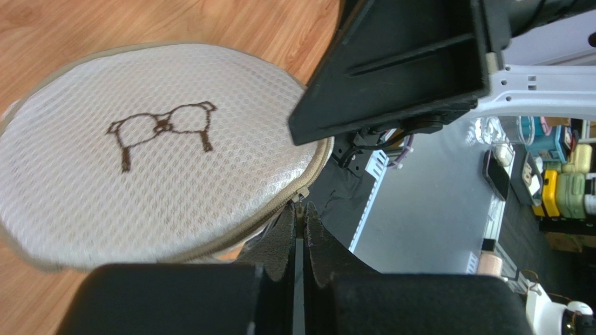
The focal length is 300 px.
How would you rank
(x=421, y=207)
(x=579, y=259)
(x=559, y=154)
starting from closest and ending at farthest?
(x=421, y=207) → (x=559, y=154) → (x=579, y=259)

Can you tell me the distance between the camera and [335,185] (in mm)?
412

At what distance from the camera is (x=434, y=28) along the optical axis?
0.12 meters

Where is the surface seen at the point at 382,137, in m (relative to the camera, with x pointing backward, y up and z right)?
(-0.482, 0.053, 0.128)

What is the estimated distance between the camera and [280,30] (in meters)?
0.37

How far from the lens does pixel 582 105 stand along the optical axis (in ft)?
1.08

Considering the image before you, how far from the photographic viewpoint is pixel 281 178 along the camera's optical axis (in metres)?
0.13

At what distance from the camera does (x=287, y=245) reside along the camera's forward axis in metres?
0.09

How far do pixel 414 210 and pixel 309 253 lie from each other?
484 mm

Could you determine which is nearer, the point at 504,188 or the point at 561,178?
the point at 504,188

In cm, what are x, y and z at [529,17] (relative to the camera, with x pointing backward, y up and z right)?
(-14.7, 7.5, 11.2)

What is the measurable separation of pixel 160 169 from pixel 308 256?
0.274 feet

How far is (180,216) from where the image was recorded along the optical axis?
12.4 cm

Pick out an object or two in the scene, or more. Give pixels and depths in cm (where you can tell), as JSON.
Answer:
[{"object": "small bra drawing", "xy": [159, 130], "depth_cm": 14.0}, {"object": "zipper", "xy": [312, 175]}]

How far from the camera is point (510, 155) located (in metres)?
0.76

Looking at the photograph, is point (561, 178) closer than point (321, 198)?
No

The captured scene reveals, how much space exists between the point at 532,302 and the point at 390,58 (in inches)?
37.30

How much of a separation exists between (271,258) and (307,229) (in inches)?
1.11
